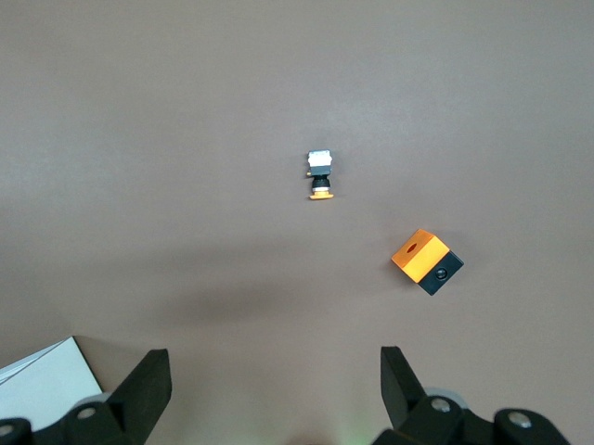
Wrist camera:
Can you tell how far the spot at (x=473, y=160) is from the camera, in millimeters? 595 mm.
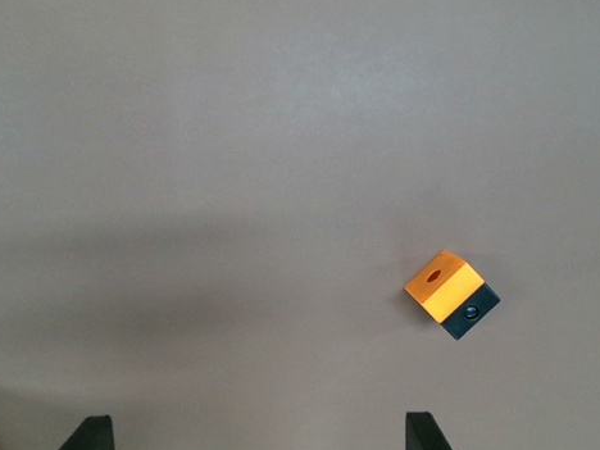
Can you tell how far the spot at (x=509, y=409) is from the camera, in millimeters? 688 mm.
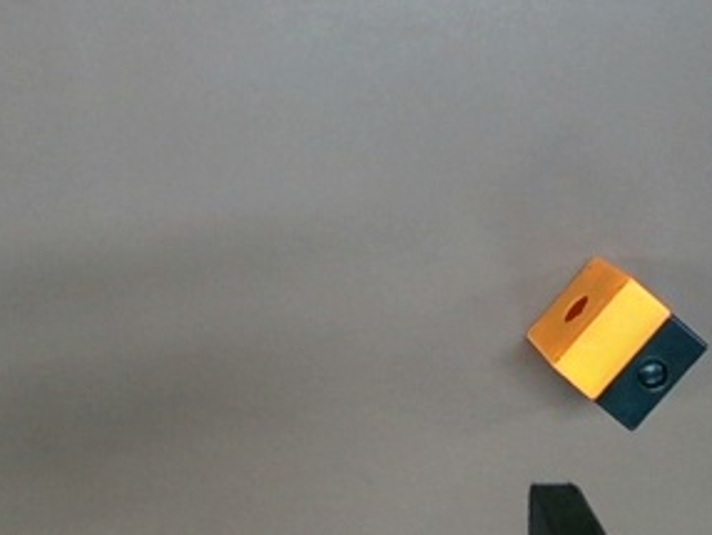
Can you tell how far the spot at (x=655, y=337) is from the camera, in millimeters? 597 mm.
